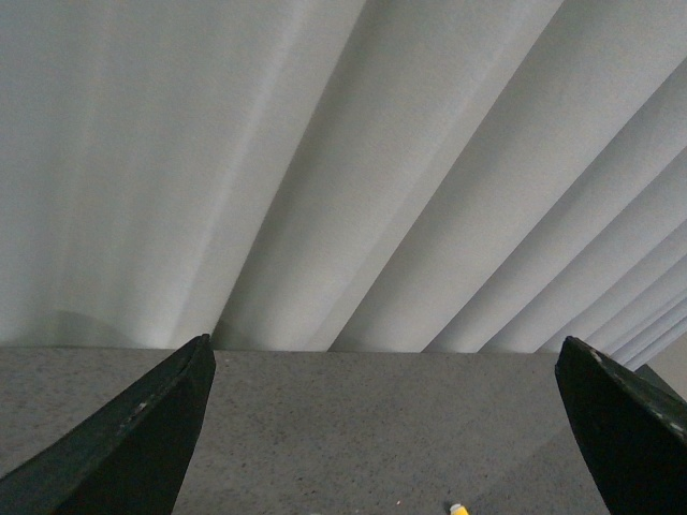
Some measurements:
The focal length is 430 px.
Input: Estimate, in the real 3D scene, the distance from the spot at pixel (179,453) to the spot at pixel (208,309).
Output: 34.5 cm
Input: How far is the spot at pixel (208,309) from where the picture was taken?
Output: 41.5 cm
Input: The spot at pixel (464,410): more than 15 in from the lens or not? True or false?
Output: true
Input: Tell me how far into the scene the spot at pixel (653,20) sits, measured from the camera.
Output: 35.1 cm
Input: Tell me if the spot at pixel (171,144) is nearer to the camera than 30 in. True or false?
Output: true
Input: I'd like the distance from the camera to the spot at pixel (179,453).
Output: 8.4 cm
